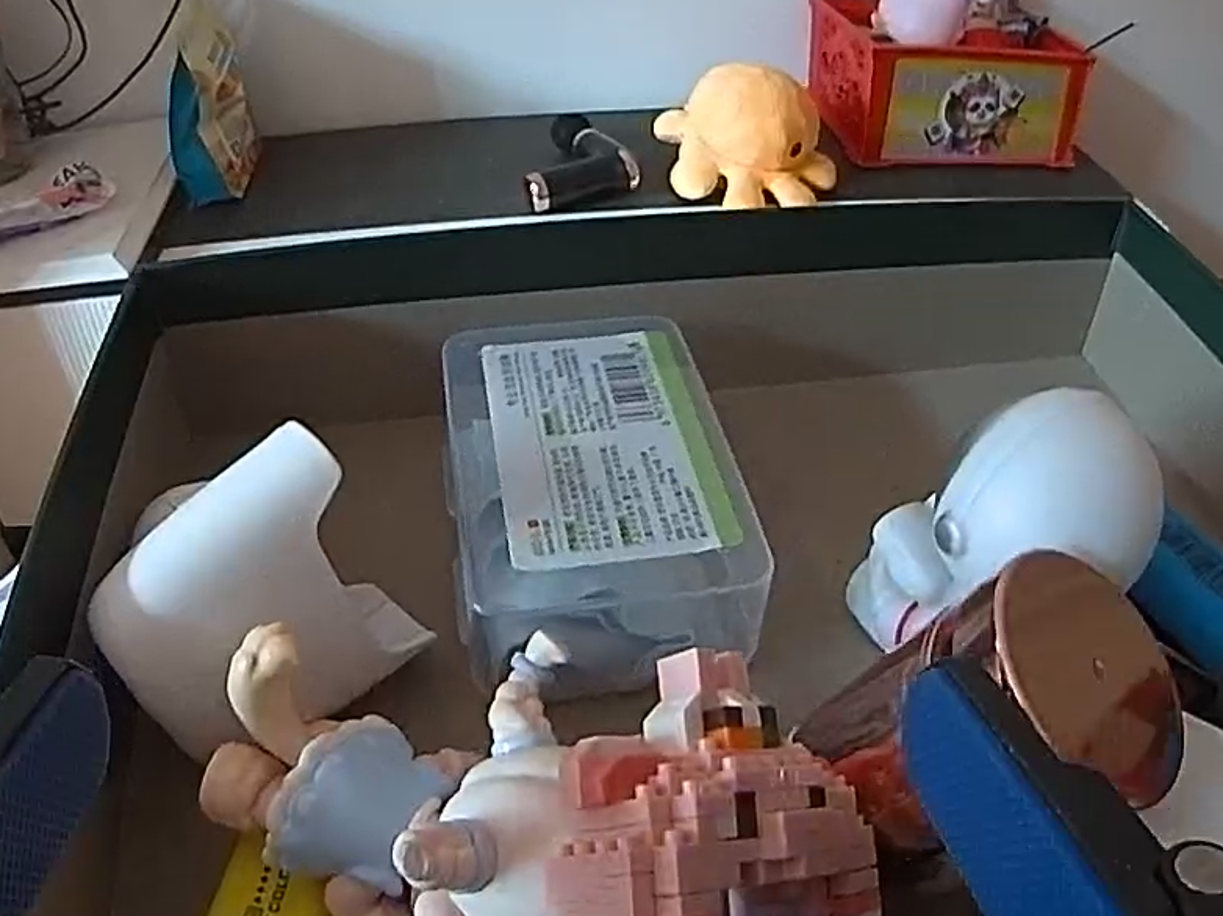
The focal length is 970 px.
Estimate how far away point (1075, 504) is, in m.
0.132
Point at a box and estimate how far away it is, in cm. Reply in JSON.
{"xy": [599, 504], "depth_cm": 18.4}
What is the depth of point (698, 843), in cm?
10.2
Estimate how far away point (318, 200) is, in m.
1.040
